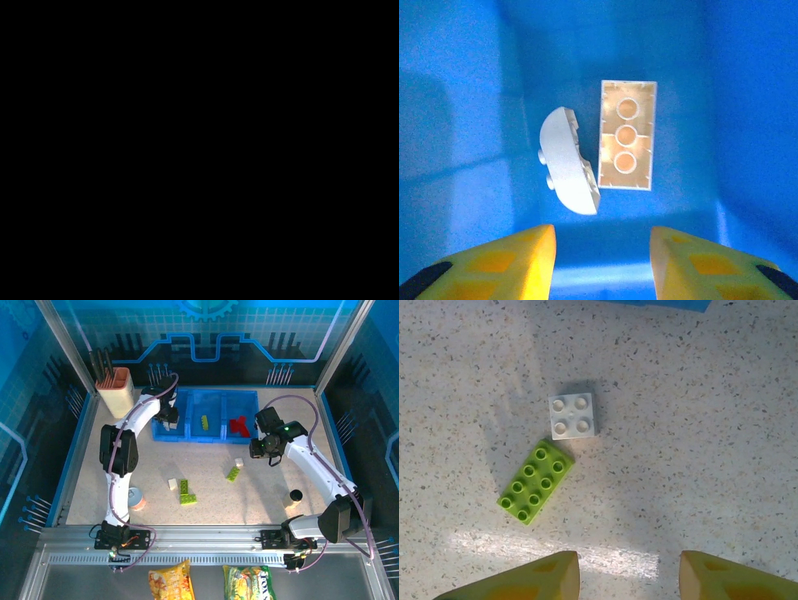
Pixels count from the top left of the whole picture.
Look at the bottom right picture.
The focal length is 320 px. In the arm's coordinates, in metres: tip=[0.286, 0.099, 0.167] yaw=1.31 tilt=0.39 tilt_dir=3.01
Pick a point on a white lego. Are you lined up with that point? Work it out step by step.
White lego: pixel (574, 415)
Where the gripper would land: (637, 478)
Error right in the image ~ -0.044 m
Error up in the image ~ 0.048 m
Image right, in the arm's axes = (cos(yaw), sin(yaw)) = (cos(1.31), sin(1.31)) = (0.258, 0.966)
Image up, in the arm's axes = (-sin(yaw), cos(yaw)) = (-0.966, 0.258)
Move = error right * image right + error up * image up = -0.044 * (0.258, 0.966) + 0.048 * (-0.966, 0.258) = (-0.058, -0.030) m
Target = tip + move = (0.286, 0.099) + (-0.058, -0.030) = (0.228, 0.069) m
Length of the move = sqrt((-0.058)**2 + (-0.030)**2) = 0.065 m
Lined up (within 0.02 m)? 0.065 >= 0.02, so no
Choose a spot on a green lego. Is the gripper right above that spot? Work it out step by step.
Green lego: pixel (535, 481)
Where the gripper would land: (637, 478)
Error right in the image ~ -0.079 m
Error up in the image ~ 0.000 m
Image right, in the arm's axes = (cos(yaw), sin(yaw)) = (cos(1.31), sin(1.31)) = (0.258, 0.966)
Image up, in the arm's axes = (-sin(yaw), cos(yaw)) = (-0.966, 0.258)
Move = error right * image right + error up * image up = -0.079 * (0.258, 0.966) + 0.000 * (-0.966, 0.258) = (-0.020, -0.076) m
Target = tip + move = (0.286, 0.099) + (-0.020, -0.076) = (0.266, 0.023) m
Length of the move = sqrt((-0.020)**2 + (-0.076)**2) = 0.079 m
Lined up (within 0.02 m)? 0.079 >= 0.02, so no
